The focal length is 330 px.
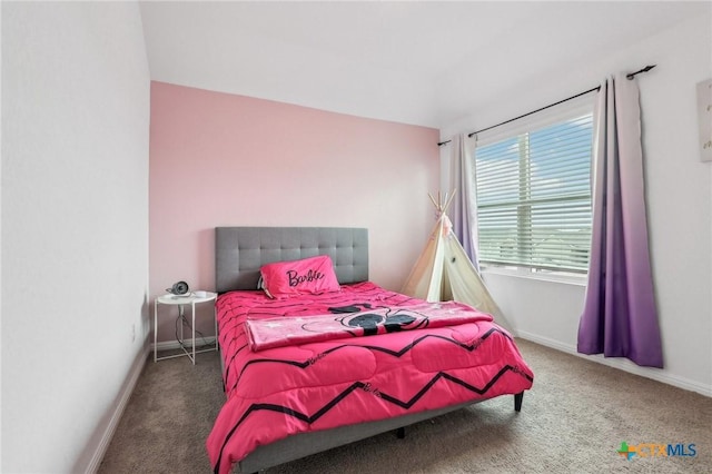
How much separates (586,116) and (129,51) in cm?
351

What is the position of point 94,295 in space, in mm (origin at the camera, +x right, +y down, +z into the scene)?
(-1167, 260, 1450)

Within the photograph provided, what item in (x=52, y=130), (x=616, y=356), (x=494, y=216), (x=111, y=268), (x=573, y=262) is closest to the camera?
(x=52, y=130)

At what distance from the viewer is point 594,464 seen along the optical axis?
147 cm

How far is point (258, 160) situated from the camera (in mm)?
3324

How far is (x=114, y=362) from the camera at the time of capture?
177 cm

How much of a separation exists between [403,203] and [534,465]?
3.01 metres

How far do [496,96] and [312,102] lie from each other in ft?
6.41

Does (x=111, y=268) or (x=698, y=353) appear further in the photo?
(x=698, y=353)

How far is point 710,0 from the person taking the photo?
80.0 inches

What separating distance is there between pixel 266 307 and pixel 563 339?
2611 mm

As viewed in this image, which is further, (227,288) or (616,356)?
(227,288)

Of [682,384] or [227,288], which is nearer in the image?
[682,384]

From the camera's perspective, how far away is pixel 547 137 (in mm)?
3102

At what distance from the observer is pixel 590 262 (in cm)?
259

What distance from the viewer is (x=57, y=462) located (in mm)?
1071

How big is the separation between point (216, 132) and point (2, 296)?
2.68 m

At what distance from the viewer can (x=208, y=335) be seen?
313 centimetres

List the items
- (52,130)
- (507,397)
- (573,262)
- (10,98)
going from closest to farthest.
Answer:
(10,98), (52,130), (507,397), (573,262)

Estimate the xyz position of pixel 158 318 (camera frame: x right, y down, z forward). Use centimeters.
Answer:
(-179, 74, 296)

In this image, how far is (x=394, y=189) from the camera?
4035 mm

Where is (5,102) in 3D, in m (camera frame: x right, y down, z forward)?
(-0.87, -0.33, 0.81)

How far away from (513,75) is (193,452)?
373 cm
